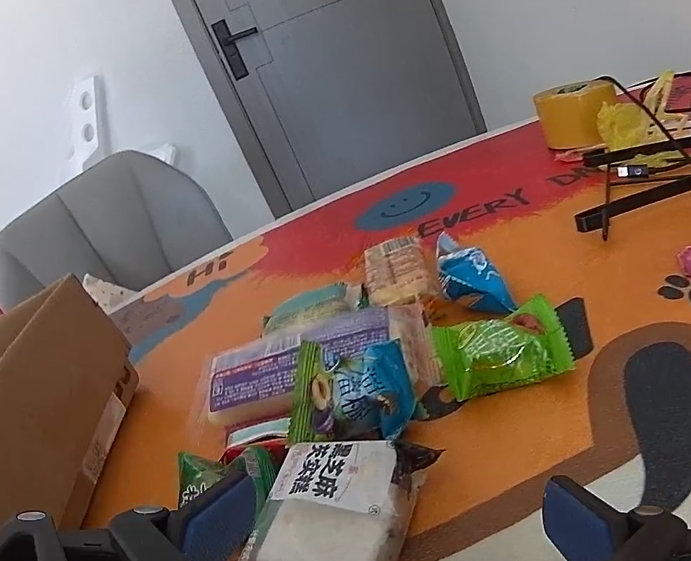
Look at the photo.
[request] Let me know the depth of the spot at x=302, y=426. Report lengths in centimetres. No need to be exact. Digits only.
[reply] 23
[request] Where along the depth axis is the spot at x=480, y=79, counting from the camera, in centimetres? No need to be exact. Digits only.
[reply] 180
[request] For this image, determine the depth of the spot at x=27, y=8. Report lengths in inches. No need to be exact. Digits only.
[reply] 62
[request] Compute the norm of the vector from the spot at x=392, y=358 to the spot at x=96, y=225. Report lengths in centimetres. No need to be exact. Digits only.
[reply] 93
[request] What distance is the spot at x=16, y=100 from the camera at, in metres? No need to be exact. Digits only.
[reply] 1.69
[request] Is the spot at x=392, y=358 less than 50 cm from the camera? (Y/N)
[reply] Y
